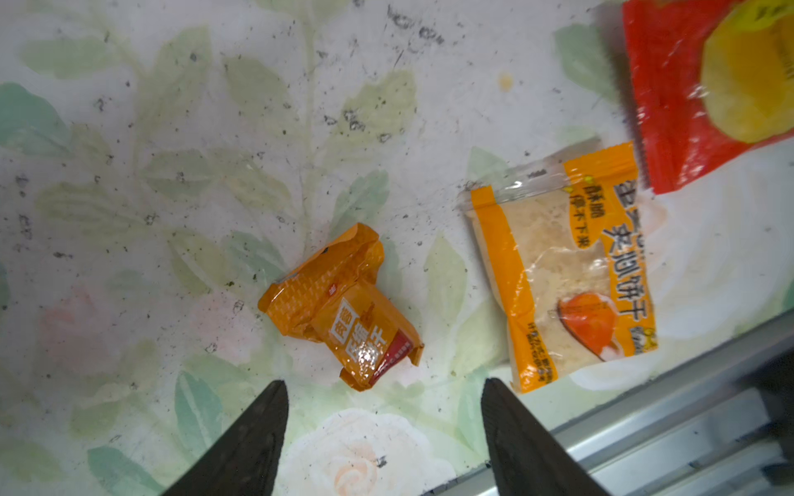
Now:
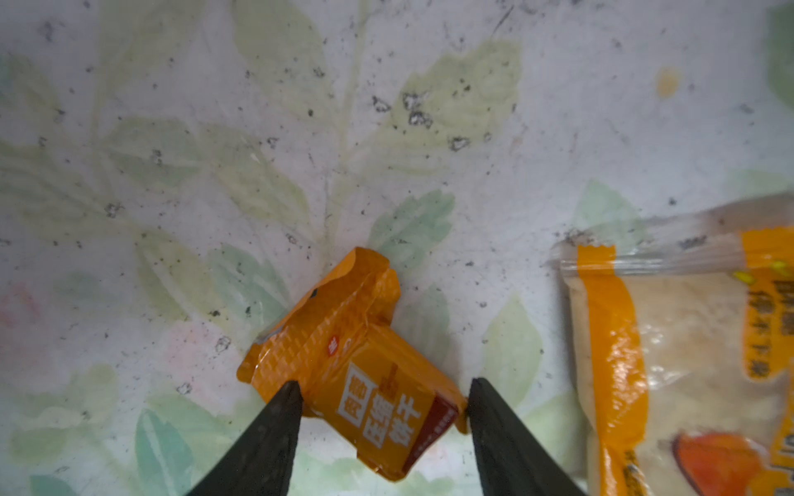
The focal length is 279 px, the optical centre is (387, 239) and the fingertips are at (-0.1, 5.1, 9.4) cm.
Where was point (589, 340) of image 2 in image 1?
[486, 248]
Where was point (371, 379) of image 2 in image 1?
[355, 311]
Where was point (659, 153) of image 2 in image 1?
[511, 124]
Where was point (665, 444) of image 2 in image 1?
[552, 313]
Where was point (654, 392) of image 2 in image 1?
[531, 274]
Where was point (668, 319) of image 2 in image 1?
[527, 222]
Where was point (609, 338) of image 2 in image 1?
[498, 244]
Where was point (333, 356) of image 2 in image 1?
[332, 296]
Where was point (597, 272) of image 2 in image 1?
[485, 204]
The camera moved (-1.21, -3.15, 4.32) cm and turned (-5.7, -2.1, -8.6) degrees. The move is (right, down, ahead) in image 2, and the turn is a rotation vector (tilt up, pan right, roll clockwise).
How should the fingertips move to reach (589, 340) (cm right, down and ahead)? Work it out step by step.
In image 1: (486, 248)
Lens distortion: small
With the camera's turn undone = (486, 248) rotated by (5.7, 2.1, 8.6) degrees = (497, 236)
Parallax in y = 236 − 340 = -104 px
Pixels from centre = 236 − 239 = -3 px
Depth = (focal length × move down − pixels from centre × move ahead) ÷ parallax = (279 × (-3.15) − (-3) × 4.32) ÷ (-104) = (-878.85 − (-12.96)) ÷ (-104) = -865.89 ÷ (-104) = 8.3 cm
Right of the camera ≈ 6.1 cm
Down from the camera ≈ 2.8 cm
From the fingertips = (right, down, depth) − fingertips = (6.1, 2.8, 8.3) − (-0.1, 5.1, 9.4) = (6.2, -2.3, -1.1) cm
If I closed now, would that point be between the fingertips? no
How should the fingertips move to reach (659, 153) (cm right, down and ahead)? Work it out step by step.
In image 1: (511, 124)
Lens distortion: small
With the camera's turn undone = (511, 124) rotated by (5.7, 2.1, 8.6) degrees = (548, 110)
Parallax in x = 548 − 659 = -111 px
Pixels from centre = 548 − 387 = 161 px
Depth = (focal length × move right − pixels from centre × move ahead) ÷ parallax = (279 × (-1.21) − 161 × 4.32) ÷ (-111) = (-337.59 − 695.52) ÷ (-111) = -1033.11 ÷ (-111) = 9.3 cm
Right of the camera ≈ 9.1 cm
Down from the camera ≈ -2.7 cm
From the fingertips = (right, down, depth) − fingertips = (9.1, -2.7, 9.3) − (-0.1, 5.1, 9.4) = (9.2, -7.8, -0.1) cm
If I closed now, would that point be between the fingertips? no
